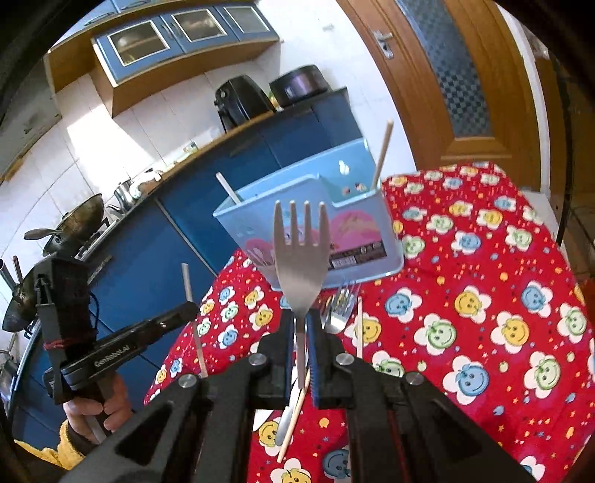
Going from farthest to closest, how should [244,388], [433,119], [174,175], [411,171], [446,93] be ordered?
[411,171] > [433,119] > [446,93] > [174,175] > [244,388]

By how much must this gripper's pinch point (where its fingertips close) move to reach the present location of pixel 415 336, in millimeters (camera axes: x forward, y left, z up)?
(50, -106, -35)

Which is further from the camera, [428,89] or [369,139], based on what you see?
[369,139]

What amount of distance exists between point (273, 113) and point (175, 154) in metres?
0.595

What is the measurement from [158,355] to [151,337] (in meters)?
0.605

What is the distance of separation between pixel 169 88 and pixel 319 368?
1499 millimetres

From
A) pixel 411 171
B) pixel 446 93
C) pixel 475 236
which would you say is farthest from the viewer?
pixel 411 171

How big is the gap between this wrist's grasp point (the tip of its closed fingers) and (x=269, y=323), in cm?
17.2

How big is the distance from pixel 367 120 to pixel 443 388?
1510mm

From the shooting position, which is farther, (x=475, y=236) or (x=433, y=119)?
(x=433, y=119)

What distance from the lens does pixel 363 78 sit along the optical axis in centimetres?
100.3

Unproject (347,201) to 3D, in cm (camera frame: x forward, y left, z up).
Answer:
(20.2, -4.6, 5.2)

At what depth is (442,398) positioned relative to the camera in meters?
0.052

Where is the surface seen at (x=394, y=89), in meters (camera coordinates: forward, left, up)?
(0.943, -0.545, 0.956)

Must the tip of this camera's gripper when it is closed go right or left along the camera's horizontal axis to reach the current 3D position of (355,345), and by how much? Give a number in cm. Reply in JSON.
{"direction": "right", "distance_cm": 5.5}

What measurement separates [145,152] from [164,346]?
943 mm

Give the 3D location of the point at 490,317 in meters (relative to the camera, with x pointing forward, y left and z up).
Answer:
(0.146, -0.173, -0.053)

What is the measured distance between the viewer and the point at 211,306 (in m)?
0.391

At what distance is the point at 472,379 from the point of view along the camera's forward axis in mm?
120

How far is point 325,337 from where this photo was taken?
93 mm

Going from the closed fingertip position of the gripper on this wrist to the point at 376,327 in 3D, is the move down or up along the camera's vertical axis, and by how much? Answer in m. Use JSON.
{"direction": "down", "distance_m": 0.032}

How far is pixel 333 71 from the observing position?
1.064 meters

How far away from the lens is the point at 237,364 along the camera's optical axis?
7.5cm

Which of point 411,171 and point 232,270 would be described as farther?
point 411,171

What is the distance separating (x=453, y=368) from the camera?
0.449 ft

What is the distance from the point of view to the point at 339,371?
7.3 centimetres

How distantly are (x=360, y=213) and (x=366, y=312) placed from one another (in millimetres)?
104
